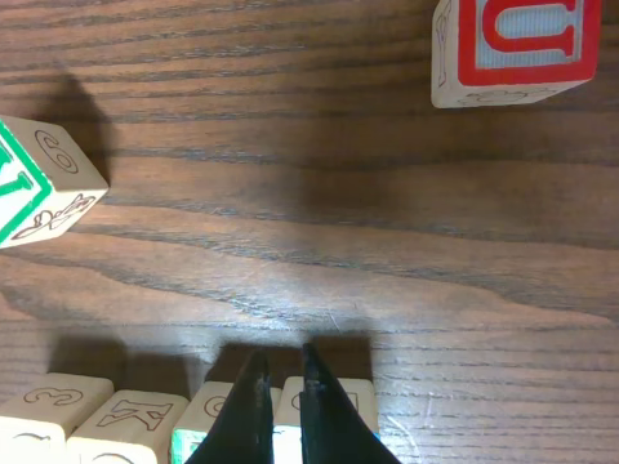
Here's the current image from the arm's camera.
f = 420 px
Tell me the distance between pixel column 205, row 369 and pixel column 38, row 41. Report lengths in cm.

~13.2 centimeters.

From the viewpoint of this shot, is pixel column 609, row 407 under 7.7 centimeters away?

No.

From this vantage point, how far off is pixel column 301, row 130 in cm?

~13.7 centimeters.

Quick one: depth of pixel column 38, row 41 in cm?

~14.0 centimeters.

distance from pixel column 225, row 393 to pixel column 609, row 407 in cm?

~12.3 centimeters.

